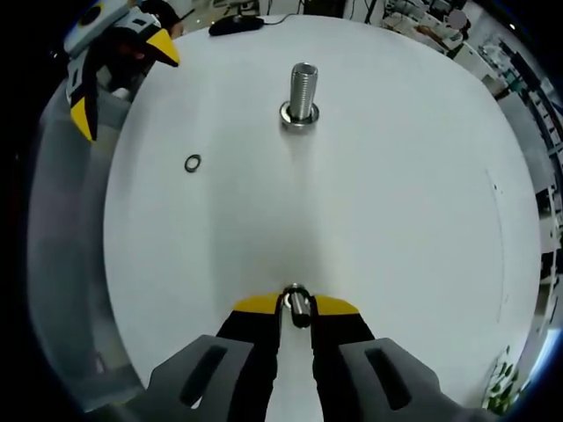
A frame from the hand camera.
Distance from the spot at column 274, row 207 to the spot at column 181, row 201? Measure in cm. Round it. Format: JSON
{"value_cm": 8}
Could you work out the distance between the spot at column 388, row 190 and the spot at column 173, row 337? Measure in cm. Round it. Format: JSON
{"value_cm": 24}
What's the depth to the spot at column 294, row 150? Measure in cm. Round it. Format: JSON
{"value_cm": 16}
